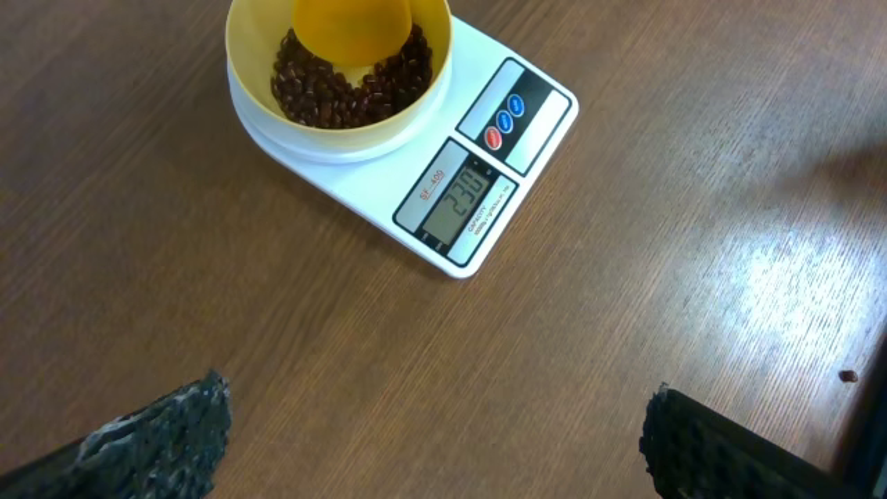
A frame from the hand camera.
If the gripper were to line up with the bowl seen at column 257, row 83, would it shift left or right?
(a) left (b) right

(a) left

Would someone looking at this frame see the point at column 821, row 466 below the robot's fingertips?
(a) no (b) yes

(b) yes

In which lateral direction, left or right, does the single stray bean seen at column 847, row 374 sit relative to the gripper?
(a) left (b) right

(b) right

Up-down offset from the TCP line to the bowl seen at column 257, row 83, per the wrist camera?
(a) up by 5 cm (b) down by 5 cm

(a) up by 5 cm

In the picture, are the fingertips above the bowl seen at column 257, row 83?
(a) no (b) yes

(a) no

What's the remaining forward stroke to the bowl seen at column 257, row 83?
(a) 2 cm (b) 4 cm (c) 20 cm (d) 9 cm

(c) 20 cm

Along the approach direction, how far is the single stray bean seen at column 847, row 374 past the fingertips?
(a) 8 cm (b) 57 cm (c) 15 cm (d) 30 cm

(c) 15 cm

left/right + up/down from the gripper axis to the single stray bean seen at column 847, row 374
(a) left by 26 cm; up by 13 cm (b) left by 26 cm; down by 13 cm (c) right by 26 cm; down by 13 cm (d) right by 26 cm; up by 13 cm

(c) right by 26 cm; down by 13 cm

